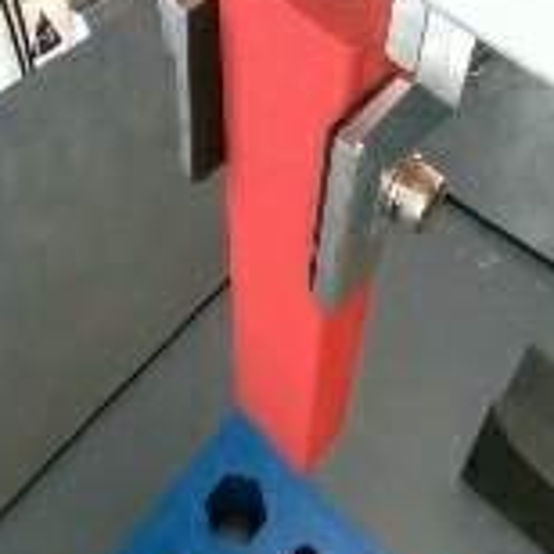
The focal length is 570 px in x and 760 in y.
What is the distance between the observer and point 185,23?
0.134 metres

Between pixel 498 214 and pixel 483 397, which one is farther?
pixel 498 214

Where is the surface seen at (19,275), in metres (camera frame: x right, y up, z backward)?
(-0.205, 0.001, -0.435)

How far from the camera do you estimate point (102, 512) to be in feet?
1.397

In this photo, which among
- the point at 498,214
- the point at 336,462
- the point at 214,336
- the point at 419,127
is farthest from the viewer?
the point at 498,214

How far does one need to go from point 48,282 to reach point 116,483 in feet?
0.444

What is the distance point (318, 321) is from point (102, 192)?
359 mm

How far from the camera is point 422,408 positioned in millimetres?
495

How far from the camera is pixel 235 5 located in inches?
5.14

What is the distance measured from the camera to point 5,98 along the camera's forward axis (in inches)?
17.22

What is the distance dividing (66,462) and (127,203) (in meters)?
0.175

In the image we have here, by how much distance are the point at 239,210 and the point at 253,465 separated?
0.845ft

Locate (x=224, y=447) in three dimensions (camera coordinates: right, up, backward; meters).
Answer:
(-0.038, -0.094, -0.406)

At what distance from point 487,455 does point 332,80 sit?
1.207 feet

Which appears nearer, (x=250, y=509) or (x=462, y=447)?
(x=250, y=509)

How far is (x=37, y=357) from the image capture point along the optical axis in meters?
0.440

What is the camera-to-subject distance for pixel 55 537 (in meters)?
0.412

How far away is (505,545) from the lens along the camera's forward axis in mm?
432

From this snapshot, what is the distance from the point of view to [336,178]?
0.118 metres

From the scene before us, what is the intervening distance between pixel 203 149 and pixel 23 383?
343 millimetres

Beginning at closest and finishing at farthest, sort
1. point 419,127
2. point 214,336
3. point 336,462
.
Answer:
point 419,127 < point 336,462 < point 214,336

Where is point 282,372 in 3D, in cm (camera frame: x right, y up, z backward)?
(0.2, -2.5, -19.9)

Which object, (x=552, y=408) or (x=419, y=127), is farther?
(x=552, y=408)
